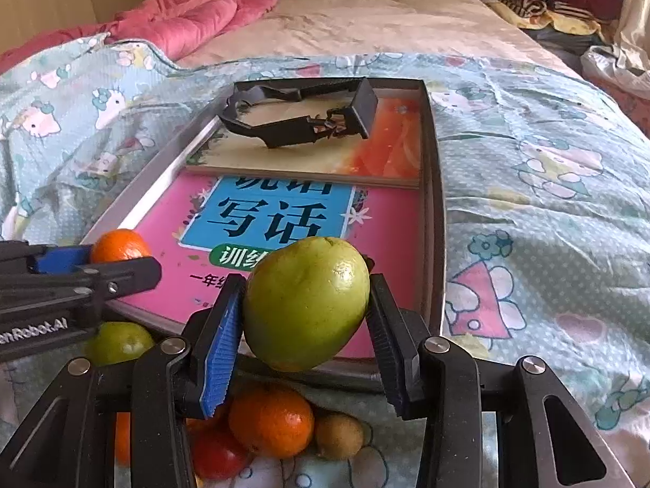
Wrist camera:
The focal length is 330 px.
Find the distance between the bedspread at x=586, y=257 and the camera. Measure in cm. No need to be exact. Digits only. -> 15
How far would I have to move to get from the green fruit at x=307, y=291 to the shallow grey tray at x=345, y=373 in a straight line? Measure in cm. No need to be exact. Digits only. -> 5
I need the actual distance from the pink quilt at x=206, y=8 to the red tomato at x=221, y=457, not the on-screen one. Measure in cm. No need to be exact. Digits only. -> 99
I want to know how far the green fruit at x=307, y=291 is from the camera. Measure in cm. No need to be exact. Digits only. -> 10
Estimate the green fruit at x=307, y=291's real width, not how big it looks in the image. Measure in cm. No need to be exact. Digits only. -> 4
